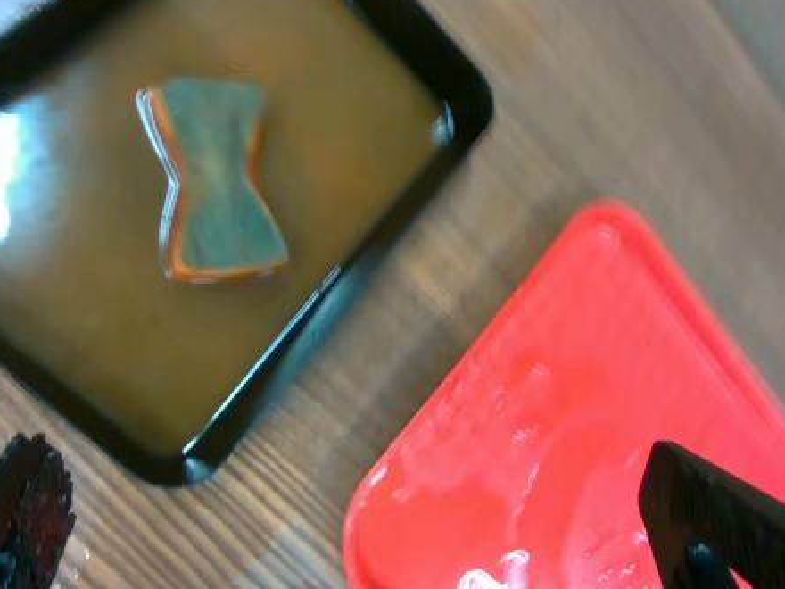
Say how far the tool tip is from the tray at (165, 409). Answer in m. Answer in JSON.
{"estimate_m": 0.202}
